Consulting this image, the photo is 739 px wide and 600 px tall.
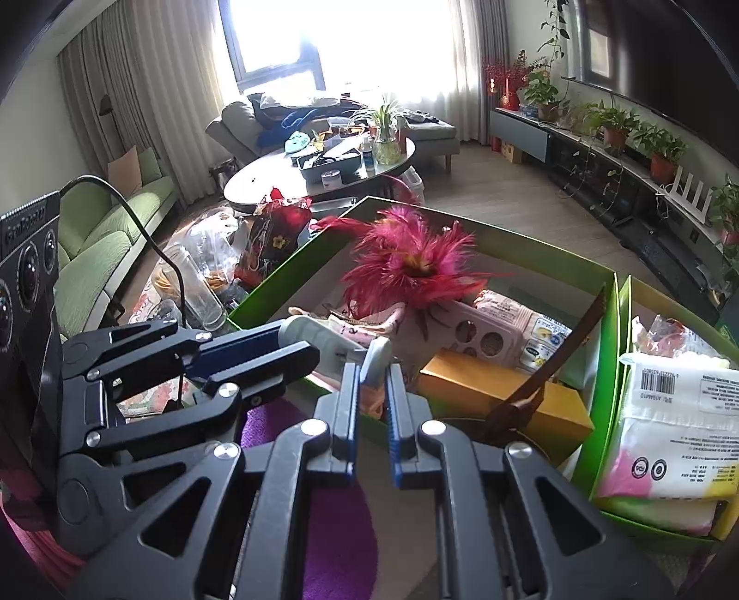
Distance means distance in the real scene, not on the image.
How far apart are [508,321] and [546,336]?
0.030 meters

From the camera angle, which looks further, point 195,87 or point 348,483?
point 195,87

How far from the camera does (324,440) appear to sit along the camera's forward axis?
74mm

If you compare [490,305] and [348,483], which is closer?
[348,483]

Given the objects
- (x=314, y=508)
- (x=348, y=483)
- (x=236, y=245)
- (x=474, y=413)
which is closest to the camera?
(x=348, y=483)

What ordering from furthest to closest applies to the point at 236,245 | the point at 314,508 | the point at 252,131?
1. the point at 252,131
2. the point at 236,245
3. the point at 314,508

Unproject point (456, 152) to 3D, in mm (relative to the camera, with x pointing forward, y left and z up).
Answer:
(1569, -541, 947)

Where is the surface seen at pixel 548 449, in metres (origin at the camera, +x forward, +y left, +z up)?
(0.108, -0.089, -0.075)

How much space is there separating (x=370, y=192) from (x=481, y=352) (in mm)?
749

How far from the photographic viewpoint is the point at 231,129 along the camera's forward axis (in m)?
1.175

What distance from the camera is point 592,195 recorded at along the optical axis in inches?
44.97

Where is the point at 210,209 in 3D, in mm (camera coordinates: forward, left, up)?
(1876, 1255, 715)

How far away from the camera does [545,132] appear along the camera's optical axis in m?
1.274

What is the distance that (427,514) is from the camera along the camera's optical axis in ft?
0.488

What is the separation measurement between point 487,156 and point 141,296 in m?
2.631

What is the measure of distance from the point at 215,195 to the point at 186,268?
203.8 cm

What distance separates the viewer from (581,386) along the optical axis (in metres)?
0.174

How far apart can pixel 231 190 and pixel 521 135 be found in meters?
1.835

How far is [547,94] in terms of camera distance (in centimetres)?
116.2

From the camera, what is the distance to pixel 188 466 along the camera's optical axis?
5.9 cm

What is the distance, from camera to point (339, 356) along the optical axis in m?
0.138

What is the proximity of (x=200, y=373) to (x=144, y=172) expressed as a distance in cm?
248.4

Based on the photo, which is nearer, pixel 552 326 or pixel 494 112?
pixel 552 326
